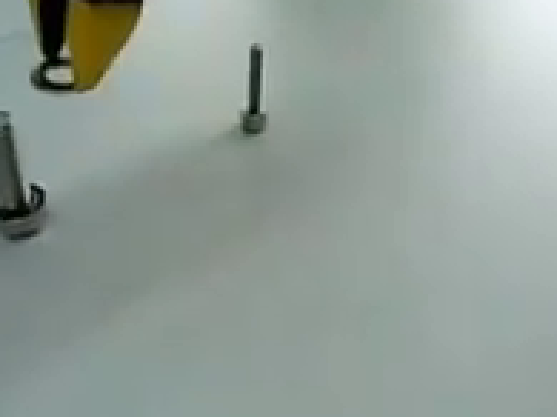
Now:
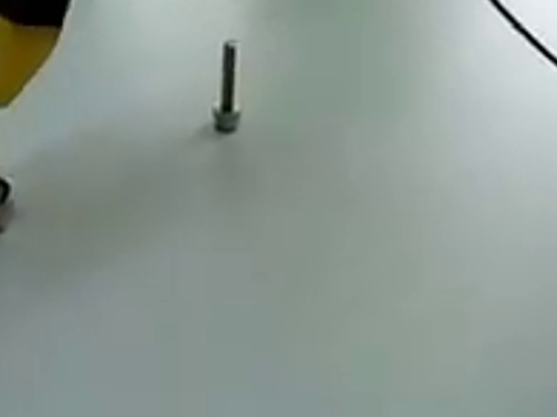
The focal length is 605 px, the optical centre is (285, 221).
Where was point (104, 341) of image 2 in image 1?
[150, 337]
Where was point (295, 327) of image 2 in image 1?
[335, 319]
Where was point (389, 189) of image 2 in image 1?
[417, 186]
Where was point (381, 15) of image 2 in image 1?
[398, 16]
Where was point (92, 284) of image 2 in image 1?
[135, 282]
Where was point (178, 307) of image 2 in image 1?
[221, 302]
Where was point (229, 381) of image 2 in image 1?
[275, 372]
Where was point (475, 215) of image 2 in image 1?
[501, 209]
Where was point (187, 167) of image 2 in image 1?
[216, 169]
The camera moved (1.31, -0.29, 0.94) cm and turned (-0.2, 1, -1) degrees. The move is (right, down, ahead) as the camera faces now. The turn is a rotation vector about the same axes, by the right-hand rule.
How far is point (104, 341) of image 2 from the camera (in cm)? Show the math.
Same point in image 1: (150, 337)
Lens distortion: too large to triangulate
Depth ≈ 25.3 cm
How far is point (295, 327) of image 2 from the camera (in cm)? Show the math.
Same point in image 1: (335, 319)
Lens distortion: small
Without the rotation = (335, 319) rotated by (0.2, -1, 1) degrees = (323, 317)
Parallax in x = 323 - 295 = 28 px
Pixels from centre = 323 - 285 = 38 px
Depth = (focal length · move right - pixels from centre · move ahead) / parallax = (605 · 1.31 - 38 · 0.94) / 28 = (792.55 - 35.72) / 28 = 756.83 / 28 = 27.0 cm
